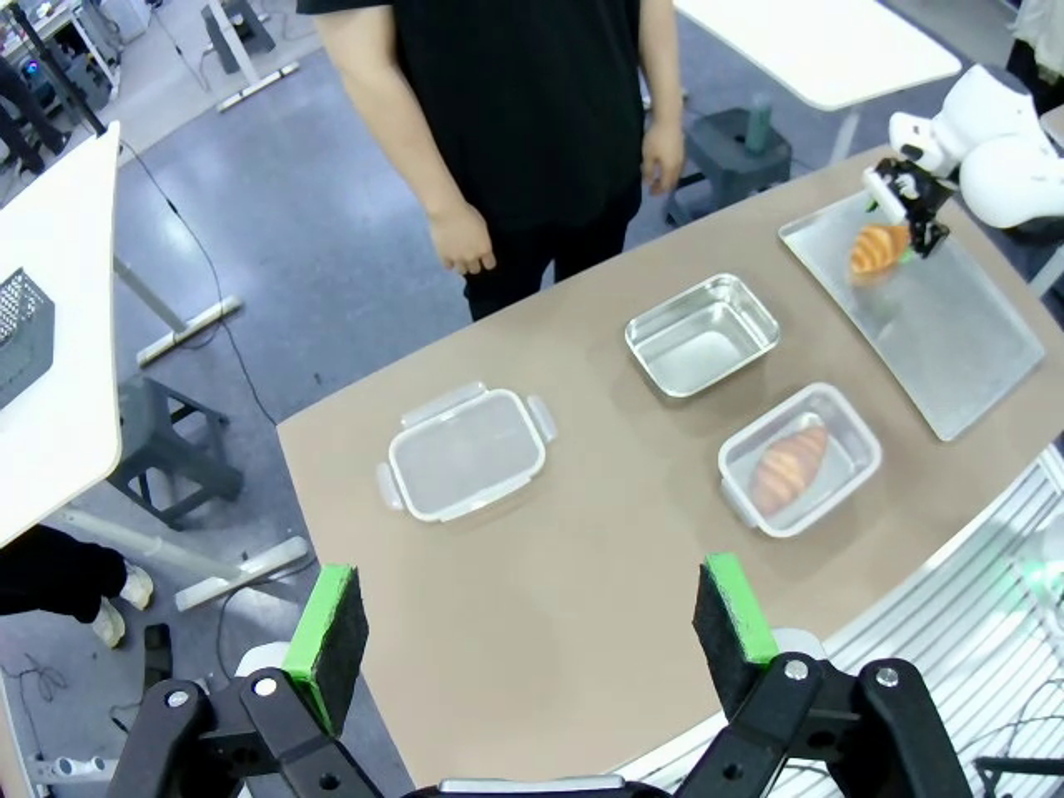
The real-world width of the lid at [466, 451] is close to 21.0 centimetres.
Straight-line distance, the tray at [950, 343] to the lid at [466, 451]: 72.9 centimetres.
